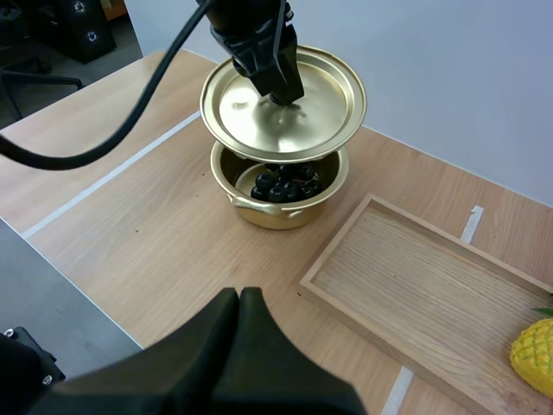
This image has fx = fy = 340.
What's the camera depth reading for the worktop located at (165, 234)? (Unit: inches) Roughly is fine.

16 inches.

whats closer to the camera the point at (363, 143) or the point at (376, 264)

The point at (376, 264).

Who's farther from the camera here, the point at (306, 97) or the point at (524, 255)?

The point at (524, 255).

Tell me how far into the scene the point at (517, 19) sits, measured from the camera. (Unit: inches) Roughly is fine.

14 inches.

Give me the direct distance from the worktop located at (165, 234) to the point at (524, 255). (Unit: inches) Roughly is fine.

17 inches.

